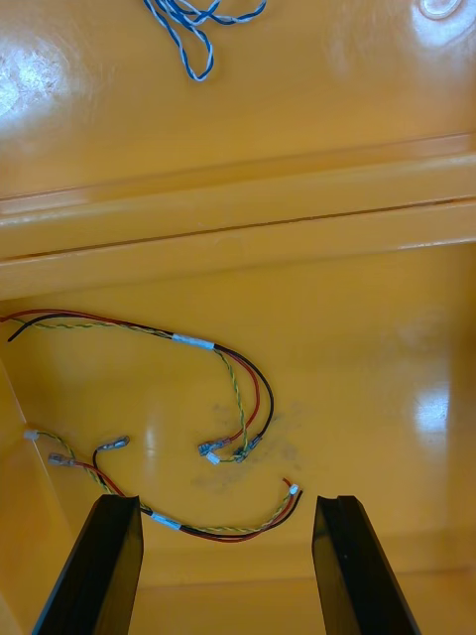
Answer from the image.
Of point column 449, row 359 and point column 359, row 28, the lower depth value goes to point column 359, row 28.
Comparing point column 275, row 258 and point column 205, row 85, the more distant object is point column 205, row 85.
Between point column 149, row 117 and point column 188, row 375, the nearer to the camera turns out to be point column 149, row 117.
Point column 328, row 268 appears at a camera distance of 8.2 in.
